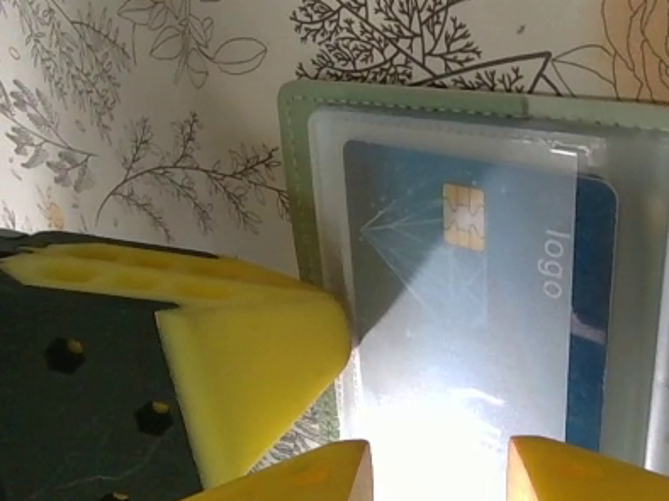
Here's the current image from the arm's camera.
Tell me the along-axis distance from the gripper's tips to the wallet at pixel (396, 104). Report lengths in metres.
In the pointing direction, the distance still to close between the jaws and the wallet at pixel (396, 104) is 0.052 metres.
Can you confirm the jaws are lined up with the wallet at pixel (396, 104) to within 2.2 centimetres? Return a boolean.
false
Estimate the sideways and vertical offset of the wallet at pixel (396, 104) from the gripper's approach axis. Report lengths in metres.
To line the gripper up with the wallet at pixel (396, 104) in its own frame, it should move 0.008 metres left and 0.038 metres up.
